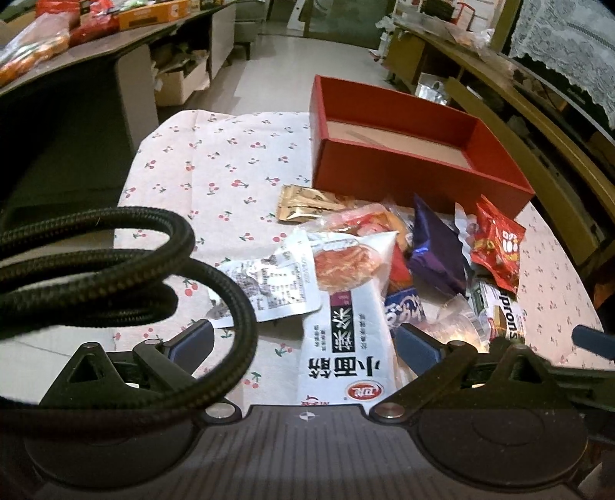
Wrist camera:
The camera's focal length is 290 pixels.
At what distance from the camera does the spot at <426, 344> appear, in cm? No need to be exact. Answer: 10 cm
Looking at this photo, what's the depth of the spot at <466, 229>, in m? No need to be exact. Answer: 0.29 m
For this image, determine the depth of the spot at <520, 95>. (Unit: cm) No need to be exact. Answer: 52 cm
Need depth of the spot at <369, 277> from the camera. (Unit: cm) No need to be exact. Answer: 17 cm
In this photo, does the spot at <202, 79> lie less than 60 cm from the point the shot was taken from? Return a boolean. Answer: false
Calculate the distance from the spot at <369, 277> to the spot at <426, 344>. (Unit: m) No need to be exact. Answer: 0.07 m
